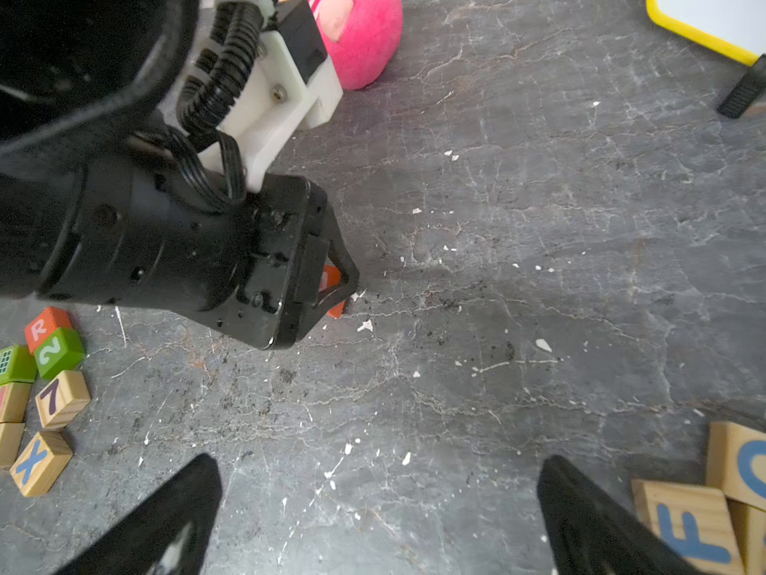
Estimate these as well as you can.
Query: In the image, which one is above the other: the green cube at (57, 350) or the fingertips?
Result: The green cube at (57, 350) appears above the fingertips in the image.
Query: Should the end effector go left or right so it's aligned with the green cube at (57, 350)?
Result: Pretty sure it's left.
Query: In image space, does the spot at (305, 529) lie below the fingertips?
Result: Yes.
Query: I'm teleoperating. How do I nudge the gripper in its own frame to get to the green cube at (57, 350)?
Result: Move 272 millimeters left, 83 millimeters down and 155 millimeters forward.
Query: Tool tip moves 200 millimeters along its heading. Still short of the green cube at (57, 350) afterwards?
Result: No
